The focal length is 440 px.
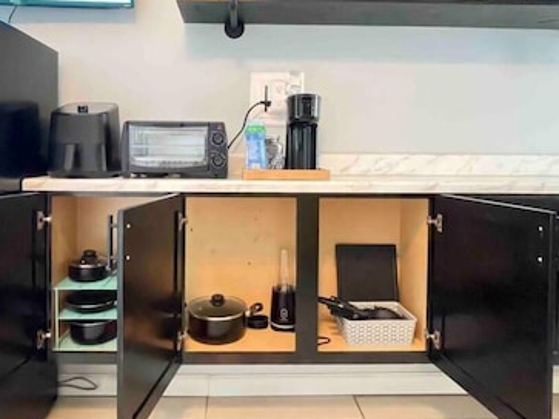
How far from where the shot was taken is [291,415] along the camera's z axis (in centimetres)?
184

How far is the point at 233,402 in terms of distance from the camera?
191 cm

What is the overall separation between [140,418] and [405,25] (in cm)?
179

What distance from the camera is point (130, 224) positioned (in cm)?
112

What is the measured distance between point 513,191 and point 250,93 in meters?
1.07

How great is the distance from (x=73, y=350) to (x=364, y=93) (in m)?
1.56

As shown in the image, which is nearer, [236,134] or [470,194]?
[470,194]

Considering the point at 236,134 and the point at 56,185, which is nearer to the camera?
the point at 56,185

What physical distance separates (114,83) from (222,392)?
1.41 metres

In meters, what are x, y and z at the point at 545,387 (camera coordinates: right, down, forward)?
(0.65, 0.43, 1.20)

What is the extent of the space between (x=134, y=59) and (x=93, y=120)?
43 centimetres

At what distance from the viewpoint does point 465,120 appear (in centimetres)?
201

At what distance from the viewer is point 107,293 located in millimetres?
1648

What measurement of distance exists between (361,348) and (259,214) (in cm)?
66

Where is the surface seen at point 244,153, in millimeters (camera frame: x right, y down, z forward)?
(-163, -256, 1914)

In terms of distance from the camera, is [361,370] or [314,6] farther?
[361,370]

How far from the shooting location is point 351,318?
1.75 m

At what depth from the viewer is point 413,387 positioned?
2.05 metres

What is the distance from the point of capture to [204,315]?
1.66 meters

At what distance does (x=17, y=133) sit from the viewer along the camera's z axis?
54.8 inches

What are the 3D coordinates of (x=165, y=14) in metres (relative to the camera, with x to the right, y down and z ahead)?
(-0.50, -0.86, 1.81)
